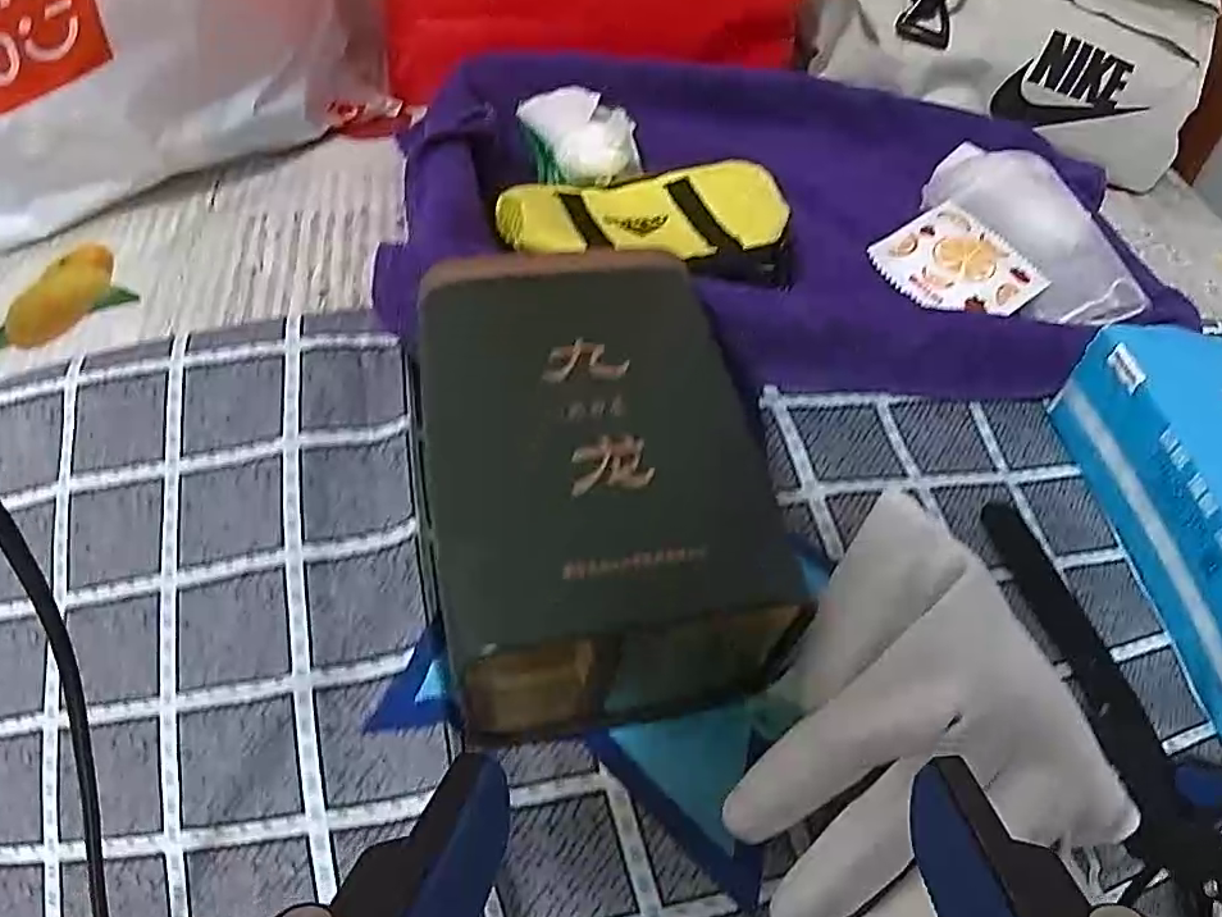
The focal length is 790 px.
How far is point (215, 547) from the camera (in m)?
0.20
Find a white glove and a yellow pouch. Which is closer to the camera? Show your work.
White glove: at (917, 664), depth ≈ 17.7 cm
Yellow pouch: at (719, 219), depth ≈ 28.6 cm
Comparison: 17.7 < 28.6
Closer to the camera: white glove
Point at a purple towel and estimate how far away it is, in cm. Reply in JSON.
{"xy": [847, 155], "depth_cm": 38.4}
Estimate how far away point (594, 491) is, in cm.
16.9
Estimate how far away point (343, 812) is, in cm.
17.6
